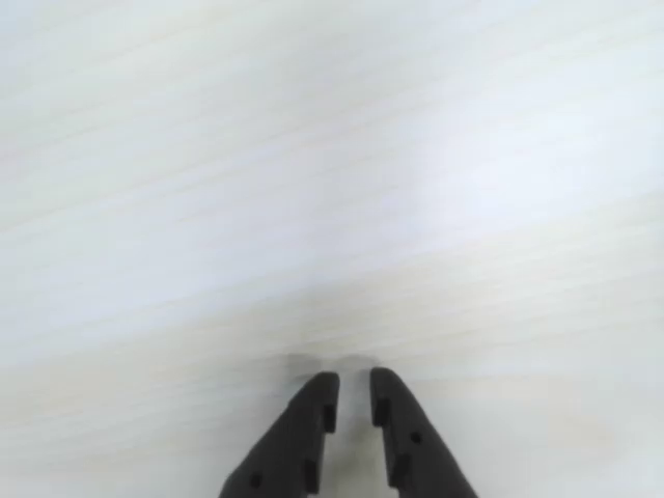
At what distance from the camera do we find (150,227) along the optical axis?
0.137 m

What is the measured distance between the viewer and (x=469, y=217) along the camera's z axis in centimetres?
12.2

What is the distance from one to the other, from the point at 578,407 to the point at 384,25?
145 millimetres

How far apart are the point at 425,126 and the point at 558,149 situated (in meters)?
0.043

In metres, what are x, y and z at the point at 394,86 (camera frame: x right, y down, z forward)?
(0.032, -0.065, 0.125)

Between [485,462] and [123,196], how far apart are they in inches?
6.39

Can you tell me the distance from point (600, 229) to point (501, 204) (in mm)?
31

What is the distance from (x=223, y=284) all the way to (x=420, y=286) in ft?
0.232

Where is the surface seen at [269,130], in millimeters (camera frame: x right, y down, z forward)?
(-12, -52, 131)

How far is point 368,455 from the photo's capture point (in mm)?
130

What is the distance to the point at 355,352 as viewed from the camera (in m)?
0.129

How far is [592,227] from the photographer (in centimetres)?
11.7

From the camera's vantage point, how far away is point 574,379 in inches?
4.70

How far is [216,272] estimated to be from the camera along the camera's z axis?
0.134 metres

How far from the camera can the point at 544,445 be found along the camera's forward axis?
0.120 m

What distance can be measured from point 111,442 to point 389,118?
160mm

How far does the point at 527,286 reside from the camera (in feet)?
0.393

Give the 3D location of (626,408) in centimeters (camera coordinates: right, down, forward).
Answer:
(10.7, 4.5, 11.7)
